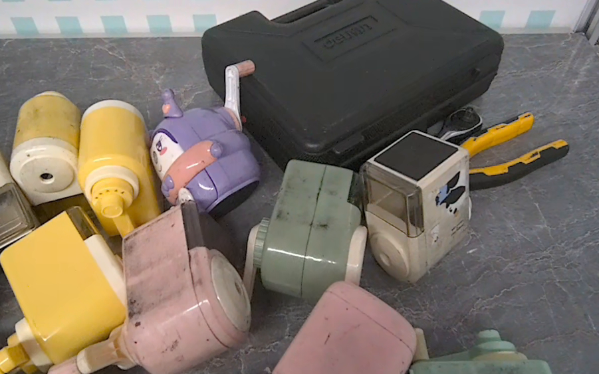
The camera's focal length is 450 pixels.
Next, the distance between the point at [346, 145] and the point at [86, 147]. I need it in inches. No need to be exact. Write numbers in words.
eight inches
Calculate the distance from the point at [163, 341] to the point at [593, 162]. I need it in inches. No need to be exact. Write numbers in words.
fifteen inches
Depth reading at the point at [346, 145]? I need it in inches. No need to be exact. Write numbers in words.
fourteen inches
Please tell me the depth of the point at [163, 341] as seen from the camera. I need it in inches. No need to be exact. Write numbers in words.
ten inches
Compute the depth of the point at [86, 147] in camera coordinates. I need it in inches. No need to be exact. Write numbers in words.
twelve inches
